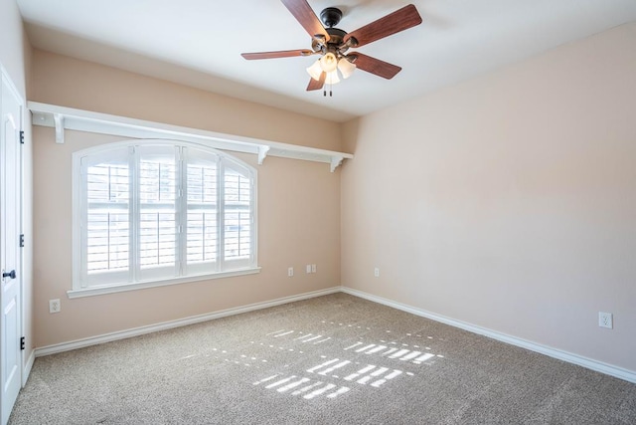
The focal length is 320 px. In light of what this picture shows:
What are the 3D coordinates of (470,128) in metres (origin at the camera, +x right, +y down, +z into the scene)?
(1.71, -0.94, 3.56)

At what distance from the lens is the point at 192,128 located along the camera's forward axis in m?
3.61

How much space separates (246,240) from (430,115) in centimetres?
284

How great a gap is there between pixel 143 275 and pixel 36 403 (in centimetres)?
142

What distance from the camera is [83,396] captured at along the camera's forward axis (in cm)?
229

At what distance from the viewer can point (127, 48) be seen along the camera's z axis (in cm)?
291

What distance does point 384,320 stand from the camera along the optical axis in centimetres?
385

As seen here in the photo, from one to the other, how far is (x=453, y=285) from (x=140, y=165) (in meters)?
3.78

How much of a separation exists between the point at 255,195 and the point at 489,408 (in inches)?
131

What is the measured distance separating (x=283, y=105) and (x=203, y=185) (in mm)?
1570

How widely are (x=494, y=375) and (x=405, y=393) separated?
81cm

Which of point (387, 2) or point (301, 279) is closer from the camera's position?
point (387, 2)

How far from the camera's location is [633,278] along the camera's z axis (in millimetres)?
2512

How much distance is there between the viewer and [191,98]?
12.4 feet

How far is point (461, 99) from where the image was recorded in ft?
11.9

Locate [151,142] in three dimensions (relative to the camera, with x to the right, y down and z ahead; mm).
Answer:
(-1825, -763, 3479)

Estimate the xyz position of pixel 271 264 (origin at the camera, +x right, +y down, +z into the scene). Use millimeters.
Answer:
(-650, 727, 4461)

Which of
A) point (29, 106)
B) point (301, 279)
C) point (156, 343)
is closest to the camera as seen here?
point (29, 106)

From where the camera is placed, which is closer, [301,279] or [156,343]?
[156,343]

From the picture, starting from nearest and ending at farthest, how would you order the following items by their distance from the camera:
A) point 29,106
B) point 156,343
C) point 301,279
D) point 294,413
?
point 294,413 → point 29,106 → point 156,343 → point 301,279

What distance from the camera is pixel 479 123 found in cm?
347

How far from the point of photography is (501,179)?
3.30m

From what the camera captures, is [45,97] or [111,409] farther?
[45,97]
